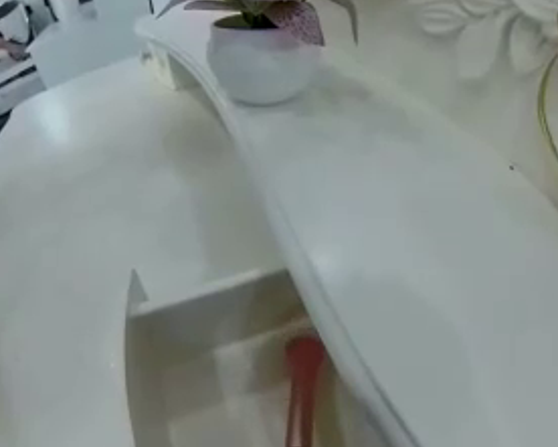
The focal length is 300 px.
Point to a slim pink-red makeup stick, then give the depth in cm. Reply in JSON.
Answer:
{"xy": [302, 431], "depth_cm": 9.4}

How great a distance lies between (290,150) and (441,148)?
79 millimetres

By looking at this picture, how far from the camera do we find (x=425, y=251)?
0.339 feet

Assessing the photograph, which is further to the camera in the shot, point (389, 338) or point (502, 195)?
point (502, 195)

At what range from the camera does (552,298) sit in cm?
8.8

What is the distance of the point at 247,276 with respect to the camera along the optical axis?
0.129 m

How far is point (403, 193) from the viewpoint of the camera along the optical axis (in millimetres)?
125

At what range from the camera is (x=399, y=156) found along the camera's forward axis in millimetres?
143

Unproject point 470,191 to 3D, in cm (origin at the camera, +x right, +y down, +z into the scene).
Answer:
(8.6, -1.8, 12.7)

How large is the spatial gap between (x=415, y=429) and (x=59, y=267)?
0.866 feet

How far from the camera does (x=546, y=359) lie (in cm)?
7.2

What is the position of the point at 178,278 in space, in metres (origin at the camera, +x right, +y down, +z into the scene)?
(-0.069, 0.036, 0.204)

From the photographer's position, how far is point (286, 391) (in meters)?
0.137

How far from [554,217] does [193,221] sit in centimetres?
23.5

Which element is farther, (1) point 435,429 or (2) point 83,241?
(2) point 83,241

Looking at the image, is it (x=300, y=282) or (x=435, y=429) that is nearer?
(x=435, y=429)

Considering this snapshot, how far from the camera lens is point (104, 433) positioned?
5.16 inches

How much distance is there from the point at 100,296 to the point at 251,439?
14.7 cm
